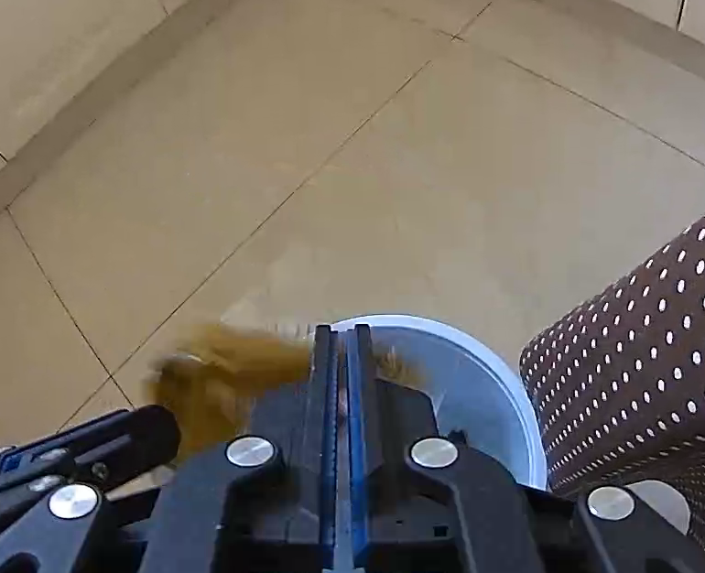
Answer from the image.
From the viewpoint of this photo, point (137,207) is 0.89 m away.
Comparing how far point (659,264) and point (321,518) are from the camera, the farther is point (659,264).
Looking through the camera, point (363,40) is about 0.94 m away.
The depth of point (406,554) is 0.07 m.
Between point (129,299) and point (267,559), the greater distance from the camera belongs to point (129,299).
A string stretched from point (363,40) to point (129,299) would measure 0.60 m.
